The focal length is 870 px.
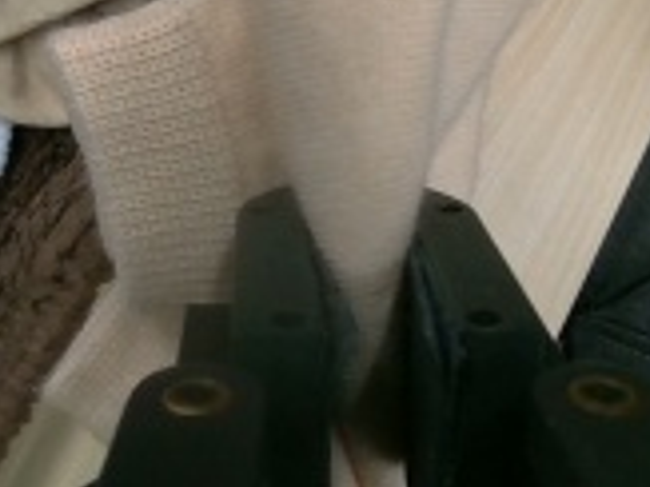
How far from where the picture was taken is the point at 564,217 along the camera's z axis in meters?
0.311

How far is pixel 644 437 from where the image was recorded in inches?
2.73

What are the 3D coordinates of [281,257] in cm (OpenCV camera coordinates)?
(-0.5, 0.1, 9.2)

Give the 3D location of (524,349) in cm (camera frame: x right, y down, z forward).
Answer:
(1.8, 0.9, 7.9)

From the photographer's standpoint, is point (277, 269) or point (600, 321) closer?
point (277, 269)

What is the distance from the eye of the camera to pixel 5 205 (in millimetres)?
236

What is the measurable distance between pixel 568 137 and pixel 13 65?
0.191m

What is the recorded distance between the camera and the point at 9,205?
23.7 cm

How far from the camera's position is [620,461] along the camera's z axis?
6.6 cm

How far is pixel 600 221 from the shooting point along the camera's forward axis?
12.43 inches

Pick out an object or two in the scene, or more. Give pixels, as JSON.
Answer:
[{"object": "peach sock", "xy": [317, 65]}]

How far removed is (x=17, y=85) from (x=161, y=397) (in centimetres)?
17.4

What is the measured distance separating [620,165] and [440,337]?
257mm

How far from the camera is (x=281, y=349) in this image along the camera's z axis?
0.261 feet

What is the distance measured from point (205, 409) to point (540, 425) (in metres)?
0.027

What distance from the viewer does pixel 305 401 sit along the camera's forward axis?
8.0cm
